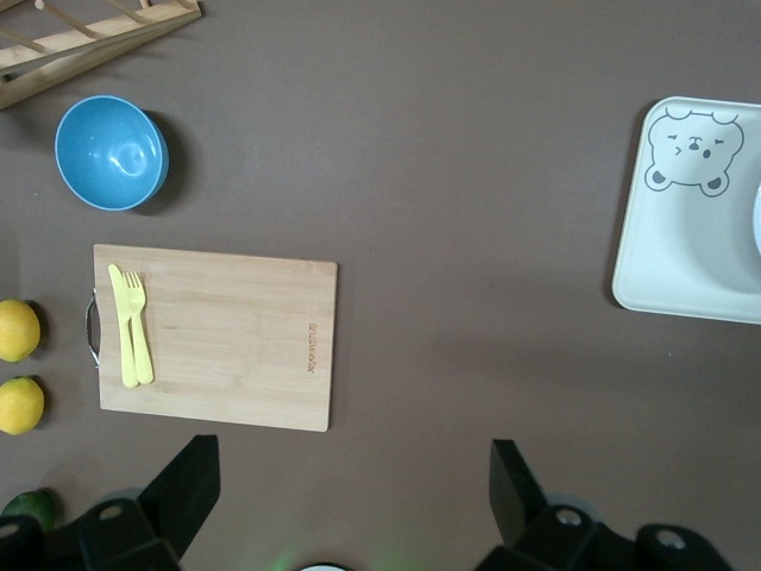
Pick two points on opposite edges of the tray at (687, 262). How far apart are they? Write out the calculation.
True size ≈ 26.9 cm
Opposite edges: (685, 315), (706, 99)
Size in the image = √((706 - 685)² + (315 - 99)²) = 217 px
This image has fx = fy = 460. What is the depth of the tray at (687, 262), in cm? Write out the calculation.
Depth = focal length · true size / size in the image = 460 · 26.9 / 217 = 57.0 cm
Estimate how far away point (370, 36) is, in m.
0.56
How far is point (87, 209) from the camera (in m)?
0.62
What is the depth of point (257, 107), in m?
0.58
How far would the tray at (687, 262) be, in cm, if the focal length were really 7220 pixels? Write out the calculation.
Depth = focal length · true size / size in the image = 7220 · 26.9 / 217 = 895.0 cm
